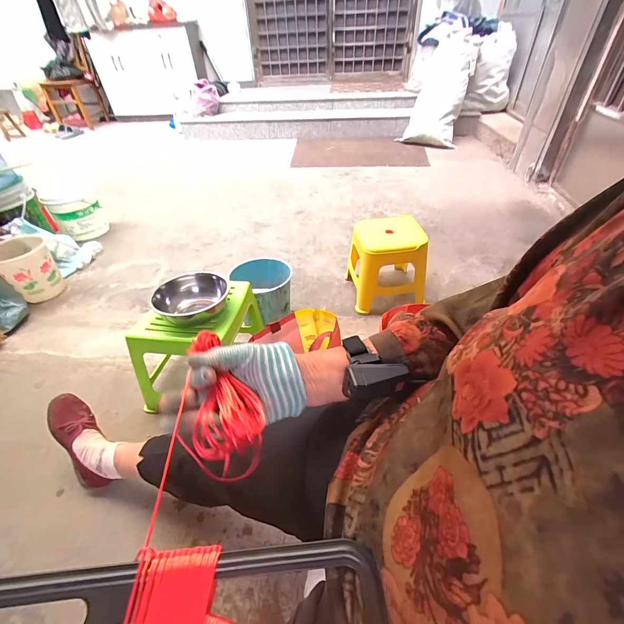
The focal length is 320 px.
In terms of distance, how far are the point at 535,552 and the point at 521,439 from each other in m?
0.05

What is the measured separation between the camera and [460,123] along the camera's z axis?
2.30m

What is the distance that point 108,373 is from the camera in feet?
3.52

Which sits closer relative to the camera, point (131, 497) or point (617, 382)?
point (617, 382)

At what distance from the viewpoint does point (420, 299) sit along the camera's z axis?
4.279ft

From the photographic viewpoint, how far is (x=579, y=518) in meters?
0.13

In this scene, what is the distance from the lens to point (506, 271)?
147.2 centimetres

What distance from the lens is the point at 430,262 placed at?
57.72 inches

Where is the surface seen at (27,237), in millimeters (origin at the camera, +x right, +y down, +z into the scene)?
(-1236, -322, 1404)

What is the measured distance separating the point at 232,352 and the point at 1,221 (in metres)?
1.87

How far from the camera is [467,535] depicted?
0.17 m

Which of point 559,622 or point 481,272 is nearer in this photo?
point 559,622

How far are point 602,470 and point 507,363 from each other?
0.218 ft

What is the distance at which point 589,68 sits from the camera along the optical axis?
157.7cm

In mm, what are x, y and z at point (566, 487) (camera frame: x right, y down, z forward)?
(110, 76, 140)

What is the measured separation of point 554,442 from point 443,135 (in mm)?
2657

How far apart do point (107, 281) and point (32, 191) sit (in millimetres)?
602

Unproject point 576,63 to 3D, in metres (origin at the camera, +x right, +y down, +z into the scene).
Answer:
(1.324, -1.242, 1.614)

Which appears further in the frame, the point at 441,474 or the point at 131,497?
the point at 131,497

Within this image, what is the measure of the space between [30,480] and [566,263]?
1.19 m

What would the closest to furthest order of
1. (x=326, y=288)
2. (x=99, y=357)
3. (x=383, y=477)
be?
(x=383, y=477) → (x=99, y=357) → (x=326, y=288)

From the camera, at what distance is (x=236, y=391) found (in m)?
0.34

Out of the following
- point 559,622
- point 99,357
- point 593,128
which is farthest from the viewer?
point 593,128
